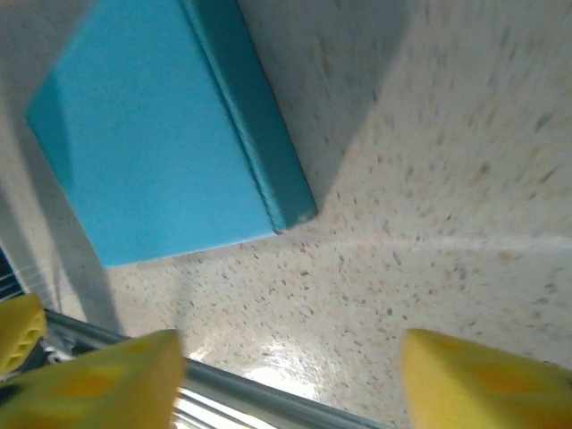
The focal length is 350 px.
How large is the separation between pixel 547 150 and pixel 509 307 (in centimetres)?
6.1

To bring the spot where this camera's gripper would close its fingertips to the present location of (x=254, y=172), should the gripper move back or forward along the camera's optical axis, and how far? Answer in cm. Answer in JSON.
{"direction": "forward", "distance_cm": 5.3}

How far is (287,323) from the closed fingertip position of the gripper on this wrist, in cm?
12.6

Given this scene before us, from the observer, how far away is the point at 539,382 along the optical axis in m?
0.064

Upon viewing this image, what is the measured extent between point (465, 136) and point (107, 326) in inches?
17.08

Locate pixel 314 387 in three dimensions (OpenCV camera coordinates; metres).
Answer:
(0.017, 0.109, 0.224)

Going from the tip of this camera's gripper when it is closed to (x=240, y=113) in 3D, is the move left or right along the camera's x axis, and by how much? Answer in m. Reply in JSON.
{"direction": "left", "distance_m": 0.020}

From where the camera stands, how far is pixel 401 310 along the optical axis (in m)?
0.163

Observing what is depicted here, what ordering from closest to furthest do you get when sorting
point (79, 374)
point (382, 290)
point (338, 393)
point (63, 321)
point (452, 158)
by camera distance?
1. point (79, 374)
2. point (452, 158)
3. point (382, 290)
4. point (338, 393)
5. point (63, 321)

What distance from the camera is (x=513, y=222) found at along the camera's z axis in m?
0.122

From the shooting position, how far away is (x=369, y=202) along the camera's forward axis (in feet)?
0.497

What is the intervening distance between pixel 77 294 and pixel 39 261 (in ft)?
0.319

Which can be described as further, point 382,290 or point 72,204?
point 72,204

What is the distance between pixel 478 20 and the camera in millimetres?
106

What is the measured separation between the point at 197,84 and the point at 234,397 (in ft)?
0.805

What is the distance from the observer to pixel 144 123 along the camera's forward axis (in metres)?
0.173

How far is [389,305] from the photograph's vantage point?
6.53 inches

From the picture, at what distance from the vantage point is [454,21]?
110 millimetres

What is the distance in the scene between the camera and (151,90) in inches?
6.31

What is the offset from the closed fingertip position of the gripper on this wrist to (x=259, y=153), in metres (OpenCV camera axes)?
(-0.013, -0.061, 0.052)

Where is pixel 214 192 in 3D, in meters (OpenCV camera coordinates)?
(-0.033, -0.012, 0.162)

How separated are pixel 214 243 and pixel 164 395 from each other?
0.335 ft

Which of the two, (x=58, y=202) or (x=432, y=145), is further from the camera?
(x=58, y=202)

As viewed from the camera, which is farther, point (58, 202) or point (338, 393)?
point (58, 202)

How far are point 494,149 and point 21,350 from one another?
0.350m

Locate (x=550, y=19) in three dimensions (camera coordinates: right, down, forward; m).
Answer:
(0.074, -0.056, 0.097)

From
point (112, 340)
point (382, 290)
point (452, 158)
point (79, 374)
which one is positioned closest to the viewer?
point (79, 374)
